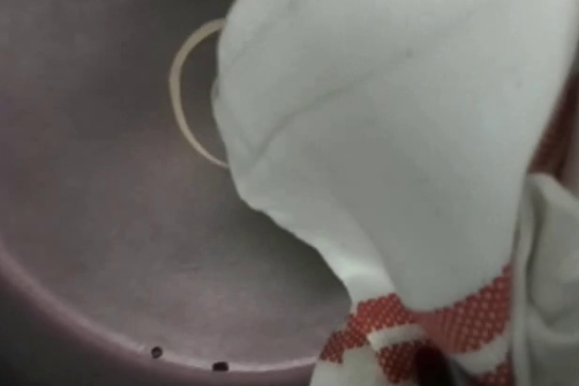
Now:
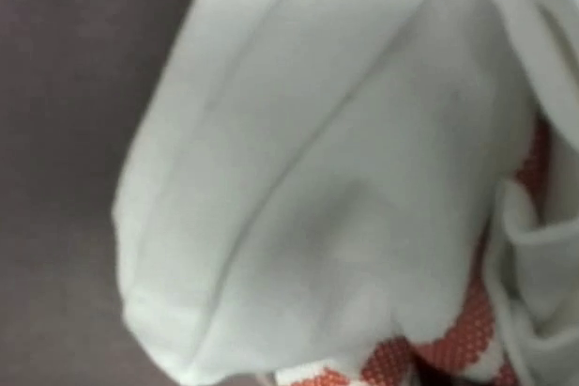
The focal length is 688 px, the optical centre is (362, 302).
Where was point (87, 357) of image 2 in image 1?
[114, 221]
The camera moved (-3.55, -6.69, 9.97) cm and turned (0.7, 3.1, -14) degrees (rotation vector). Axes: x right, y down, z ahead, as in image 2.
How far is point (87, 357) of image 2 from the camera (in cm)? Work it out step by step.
In image 1: (114, 221)
Lens distortion: small
Corrected for the turn = (114, 221) rotated by (-0.7, -3.1, 14) degrees = (99, 165)
Shift in y = 165 - 357 = -192 px
Pixels from centre = 165 - 302 = -137 px
Depth = (focal length * move down - pixels from centre * move ahead) / shift = (688 * (-6.69) - (-137) * 9.97) / (-192) = (-4602.72 - (-1365.89)) / (-192) = -3236.83 / (-192) = 16.9 cm
